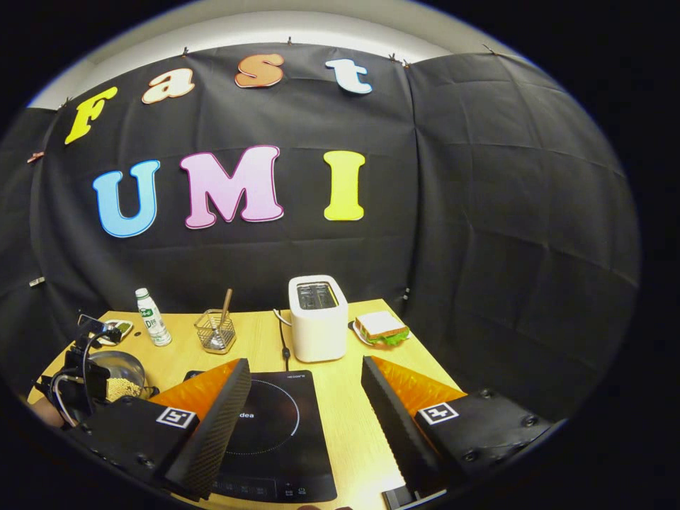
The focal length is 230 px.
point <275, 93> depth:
687mm
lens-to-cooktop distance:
239mm
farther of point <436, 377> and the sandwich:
the sandwich
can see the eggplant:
no
